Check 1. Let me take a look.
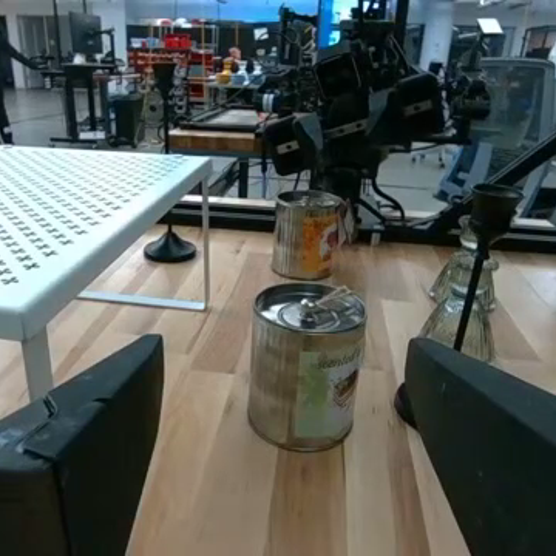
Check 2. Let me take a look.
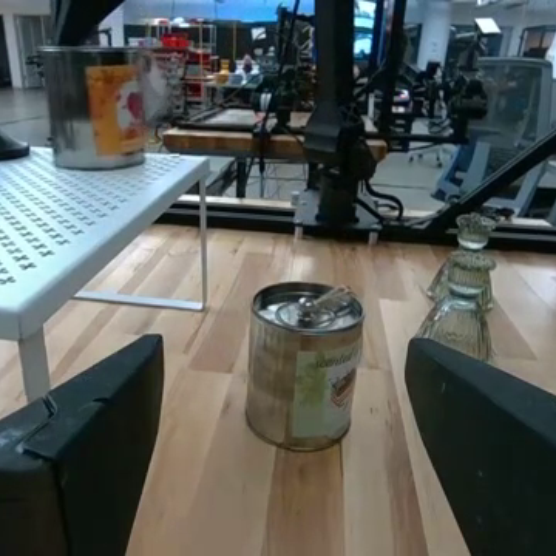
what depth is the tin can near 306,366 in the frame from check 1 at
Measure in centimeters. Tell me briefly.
The tin can near 306,366 in the frame from check 1 sits about 30.6 cm away.
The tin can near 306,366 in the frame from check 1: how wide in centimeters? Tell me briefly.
Something like 7.0 cm.
